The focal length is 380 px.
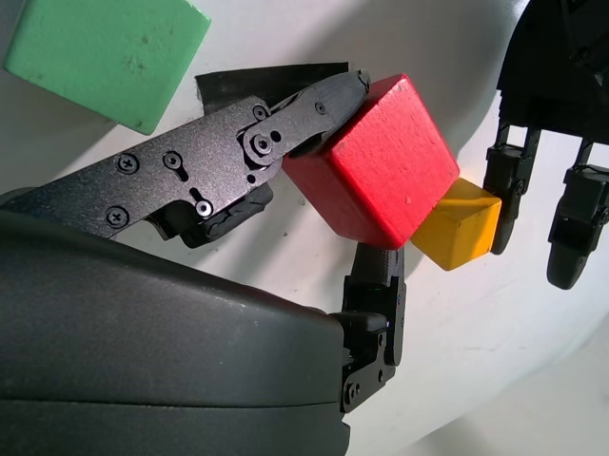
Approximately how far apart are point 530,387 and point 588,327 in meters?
0.16

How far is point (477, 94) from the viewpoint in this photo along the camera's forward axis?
26.8 cm

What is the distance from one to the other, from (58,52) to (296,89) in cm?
11.7

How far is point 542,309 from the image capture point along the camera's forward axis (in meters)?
0.54

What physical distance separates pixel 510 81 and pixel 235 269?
0.22m

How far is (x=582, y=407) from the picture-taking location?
2.039 feet

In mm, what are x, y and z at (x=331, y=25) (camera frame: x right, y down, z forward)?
(10, -108, 196)

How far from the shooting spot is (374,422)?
483mm

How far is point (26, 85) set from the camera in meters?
0.15

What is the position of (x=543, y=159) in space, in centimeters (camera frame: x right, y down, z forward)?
(21.7, -6.6, 34.8)

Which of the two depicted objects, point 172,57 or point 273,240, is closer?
point 172,57

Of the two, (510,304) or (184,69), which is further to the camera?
(510,304)

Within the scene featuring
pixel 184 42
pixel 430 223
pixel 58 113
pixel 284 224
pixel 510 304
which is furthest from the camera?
pixel 510 304

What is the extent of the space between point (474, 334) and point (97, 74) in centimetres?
49.1

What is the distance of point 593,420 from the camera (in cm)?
60.7

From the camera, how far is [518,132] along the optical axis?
0.31 meters

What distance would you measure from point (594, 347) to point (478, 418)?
29.4 cm

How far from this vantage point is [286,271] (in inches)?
10.82

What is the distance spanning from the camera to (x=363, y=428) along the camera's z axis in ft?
1.56

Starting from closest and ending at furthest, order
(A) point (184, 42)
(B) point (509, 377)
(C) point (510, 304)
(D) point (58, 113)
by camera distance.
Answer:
(A) point (184, 42) < (D) point (58, 113) < (C) point (510, 304) < (B) point (509, 377)

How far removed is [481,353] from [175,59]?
540mm

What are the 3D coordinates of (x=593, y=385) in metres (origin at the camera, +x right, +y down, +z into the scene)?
(0.490, 0.273, 0.647)
